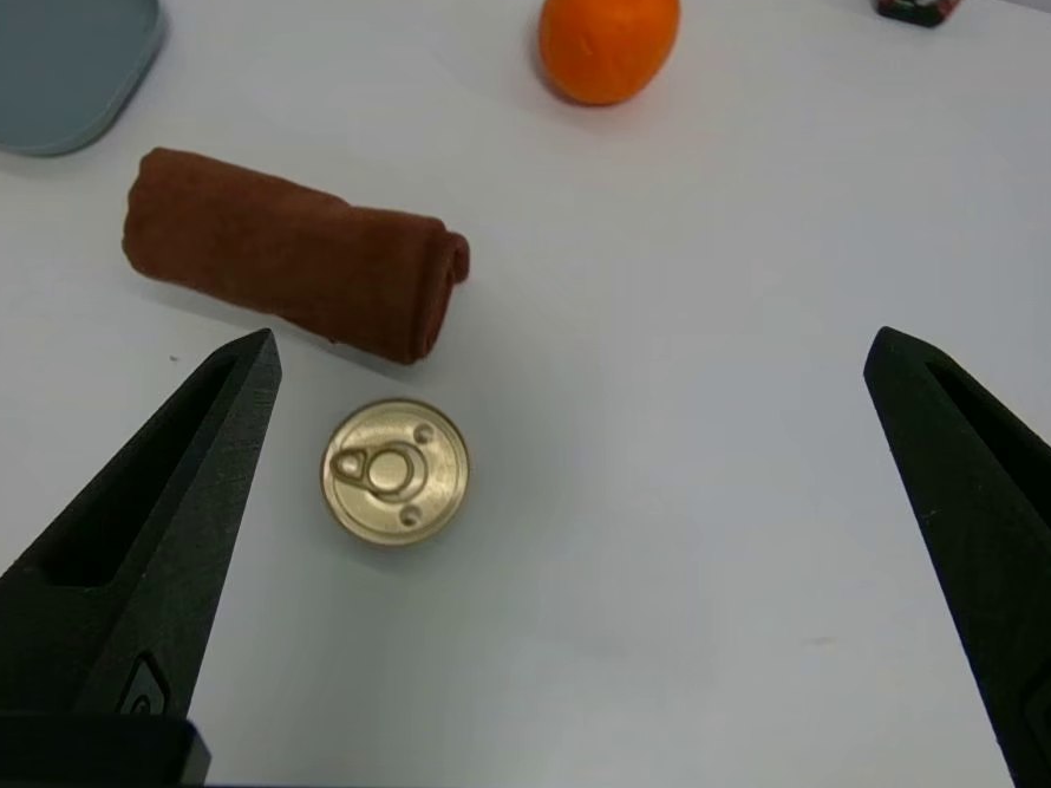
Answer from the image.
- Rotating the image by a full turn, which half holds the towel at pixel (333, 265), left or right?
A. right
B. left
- B
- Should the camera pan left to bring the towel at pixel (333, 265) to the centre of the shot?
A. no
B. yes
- B
